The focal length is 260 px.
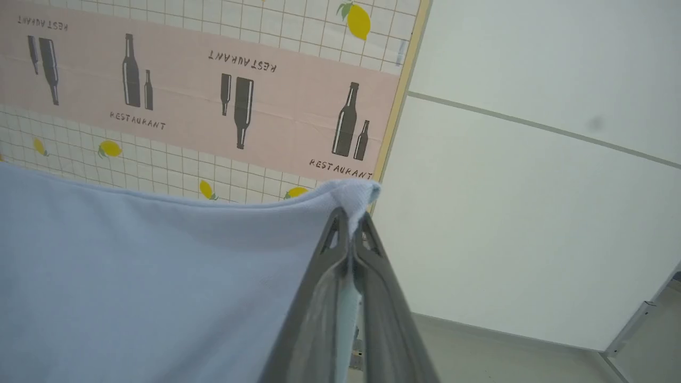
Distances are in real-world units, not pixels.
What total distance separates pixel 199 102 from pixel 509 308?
4.239 feet

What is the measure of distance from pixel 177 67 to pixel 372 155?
55.6 centimetres

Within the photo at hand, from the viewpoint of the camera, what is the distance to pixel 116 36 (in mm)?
655

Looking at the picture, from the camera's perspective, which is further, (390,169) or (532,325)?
(532,325)

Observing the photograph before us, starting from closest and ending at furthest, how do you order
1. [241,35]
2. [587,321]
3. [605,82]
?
[241,35] → [605,82] → [587,321]

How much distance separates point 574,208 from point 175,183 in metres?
1.28

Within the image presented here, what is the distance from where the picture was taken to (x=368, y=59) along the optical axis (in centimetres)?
62.6

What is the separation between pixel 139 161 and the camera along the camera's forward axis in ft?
2.54

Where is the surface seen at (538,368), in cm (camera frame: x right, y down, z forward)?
(76.2, 68.6, 97.6)

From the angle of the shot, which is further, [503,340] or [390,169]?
[503,340]

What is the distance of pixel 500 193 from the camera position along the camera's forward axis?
858 mm

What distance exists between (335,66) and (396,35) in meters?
0.16

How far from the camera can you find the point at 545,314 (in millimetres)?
1003

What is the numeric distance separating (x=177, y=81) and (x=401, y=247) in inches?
34.31

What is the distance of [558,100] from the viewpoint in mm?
744

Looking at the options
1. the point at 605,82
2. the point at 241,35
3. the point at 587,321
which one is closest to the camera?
the point at 241,35

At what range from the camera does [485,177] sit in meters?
0.85

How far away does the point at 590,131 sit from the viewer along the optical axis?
76.2 cm

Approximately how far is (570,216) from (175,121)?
49.80 inches

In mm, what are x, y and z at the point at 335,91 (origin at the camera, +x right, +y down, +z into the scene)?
(-12, -250, 655)

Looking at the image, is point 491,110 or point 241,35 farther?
point 491,110

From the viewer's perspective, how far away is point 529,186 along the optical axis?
84.0cm

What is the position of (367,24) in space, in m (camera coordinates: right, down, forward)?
(0.064, -0.386, 0.602)
